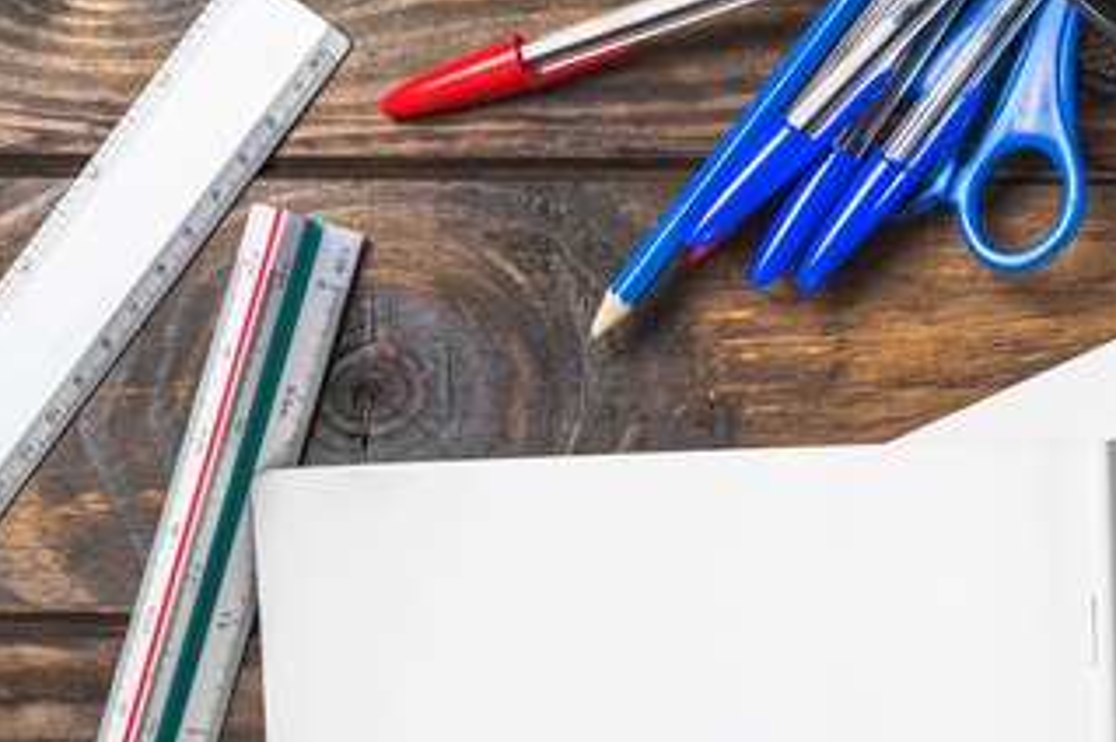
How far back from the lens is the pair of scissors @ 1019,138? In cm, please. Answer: 68.5 centimeters
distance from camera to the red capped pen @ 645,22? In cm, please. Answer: 68.9 centimeters
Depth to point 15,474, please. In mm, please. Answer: 702 millimeters
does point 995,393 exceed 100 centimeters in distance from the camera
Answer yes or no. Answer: no
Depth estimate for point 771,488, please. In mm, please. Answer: 692 millimeters
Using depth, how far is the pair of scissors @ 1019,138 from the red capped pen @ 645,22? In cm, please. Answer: 8.5 centimeters
